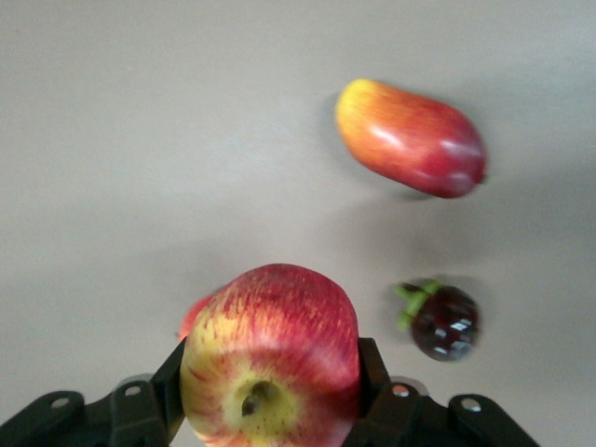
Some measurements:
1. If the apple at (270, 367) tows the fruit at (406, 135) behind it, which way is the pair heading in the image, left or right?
left
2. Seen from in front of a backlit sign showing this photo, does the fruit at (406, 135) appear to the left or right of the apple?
right
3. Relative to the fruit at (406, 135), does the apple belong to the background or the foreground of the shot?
the foreground
